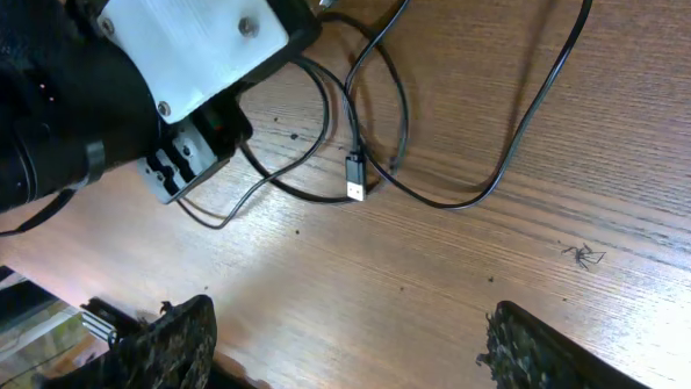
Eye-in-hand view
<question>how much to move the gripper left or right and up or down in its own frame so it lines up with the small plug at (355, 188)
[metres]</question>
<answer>Go 0.002 m to the left and 0.043 m down.</answer>
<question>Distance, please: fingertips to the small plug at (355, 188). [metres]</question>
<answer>That's about 0.169 m.</answer>
